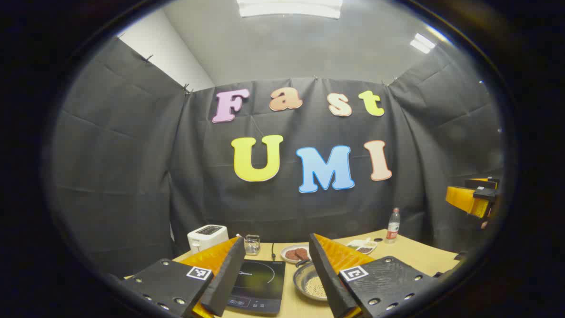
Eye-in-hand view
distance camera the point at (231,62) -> about 2.061m
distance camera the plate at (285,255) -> about 0.618m
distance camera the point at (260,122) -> about 1.078m
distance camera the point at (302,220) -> about 0.890m
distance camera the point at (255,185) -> about 0.948m
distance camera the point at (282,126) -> about 1.059m
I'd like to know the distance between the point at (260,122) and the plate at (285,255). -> about 0.981m
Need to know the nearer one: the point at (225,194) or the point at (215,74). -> the point at (225,194)
